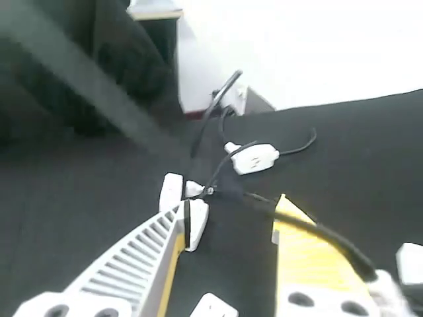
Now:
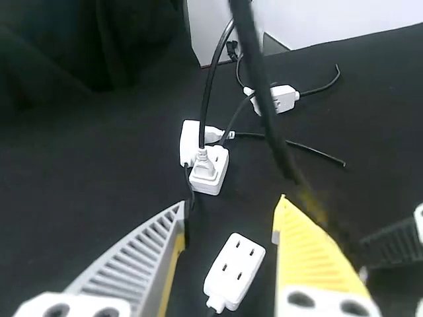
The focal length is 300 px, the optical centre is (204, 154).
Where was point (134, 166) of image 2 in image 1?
[112, 215]
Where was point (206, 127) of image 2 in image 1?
[187, 182]
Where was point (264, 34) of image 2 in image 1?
[248, 89]
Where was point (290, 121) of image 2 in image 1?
[268, 179]
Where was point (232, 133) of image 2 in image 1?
[211, 189]
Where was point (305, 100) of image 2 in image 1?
[284, 160]
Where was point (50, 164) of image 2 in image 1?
[26, 209]
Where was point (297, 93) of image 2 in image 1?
[277, 152]
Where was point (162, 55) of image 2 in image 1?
[151, 107]
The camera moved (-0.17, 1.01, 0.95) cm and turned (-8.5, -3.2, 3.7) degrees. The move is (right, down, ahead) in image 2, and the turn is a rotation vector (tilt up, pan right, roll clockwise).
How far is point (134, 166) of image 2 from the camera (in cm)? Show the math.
Same point in image 1: (112, 215)
Lens distortion: small
Without the rotation = (112, 215) rotated by (8.5, 3.2, -3.7) degrees = (134, 174)
Disparity in y = 174 - 166 = 8 px, too small to triangulate
Depth ~ 33.0 cm
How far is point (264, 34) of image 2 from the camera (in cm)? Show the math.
Same point in image 1: (248, 89)
Lens distortion: small
Without the rotation = (248, 89) rotated by (8.5, 3.2, -3.7) degrees = (262, 36)
Disparity in x = 262 - 264 = -2 px, too small to triangulate
Depth ~ 122.0 cm
